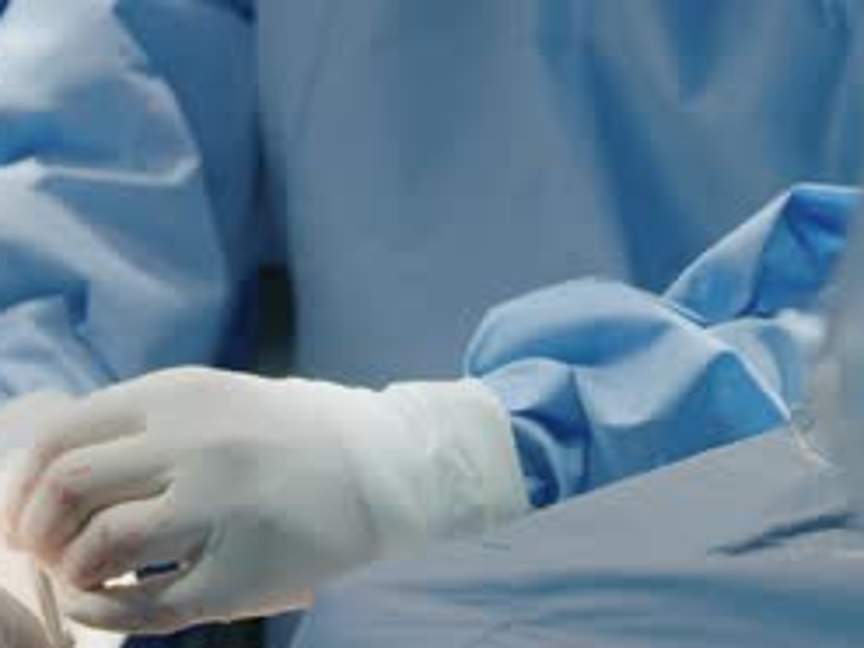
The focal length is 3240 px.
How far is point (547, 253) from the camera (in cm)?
150.3
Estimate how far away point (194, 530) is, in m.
1.269
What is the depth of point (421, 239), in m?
1.520
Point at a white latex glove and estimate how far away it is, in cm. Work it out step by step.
Position in the image: (253, 488)
Edges: (12, 527), (515, 450)
Apparent size = √((515 - 12)² + (527 - 450)²) = 509 px
Actual size ≈ 20.3 cm
Depth = focal length · actual size / apparent size = 3240 · 20.3 / 509 = 129.2 cm
